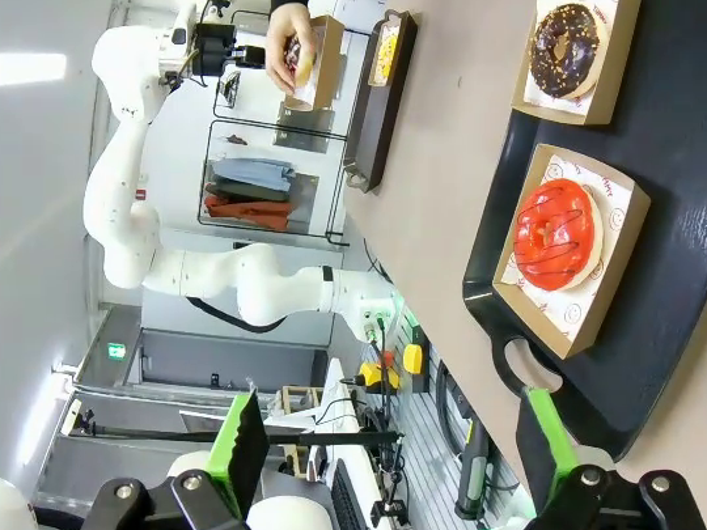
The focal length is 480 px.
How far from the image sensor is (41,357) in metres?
3.089

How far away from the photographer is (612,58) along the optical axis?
1.034ft

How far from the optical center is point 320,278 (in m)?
1.167

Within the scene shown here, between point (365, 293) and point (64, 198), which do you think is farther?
point (64, 198)

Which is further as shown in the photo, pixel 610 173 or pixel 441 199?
pixel 441 199

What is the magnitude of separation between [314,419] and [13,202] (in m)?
2.505

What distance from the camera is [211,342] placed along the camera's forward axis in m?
4.905

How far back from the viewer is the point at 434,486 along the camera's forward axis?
2.824 feet

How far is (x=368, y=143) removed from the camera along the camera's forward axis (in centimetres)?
106.8

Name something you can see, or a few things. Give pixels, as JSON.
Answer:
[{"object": "sprinkled donut", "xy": [300, 55]}]

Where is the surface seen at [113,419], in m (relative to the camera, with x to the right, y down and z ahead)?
(-2.048, 1.289, 3.526)

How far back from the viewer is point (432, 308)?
65.8 cm

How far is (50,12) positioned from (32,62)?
0.384 m

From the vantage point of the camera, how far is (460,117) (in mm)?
630

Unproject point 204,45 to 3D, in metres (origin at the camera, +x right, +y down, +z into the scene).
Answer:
(-0.241, -0.350, 0.680)

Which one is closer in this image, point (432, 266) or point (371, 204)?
point (432, 266)

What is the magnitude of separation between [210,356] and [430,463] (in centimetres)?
443.8

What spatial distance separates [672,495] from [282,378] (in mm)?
5292
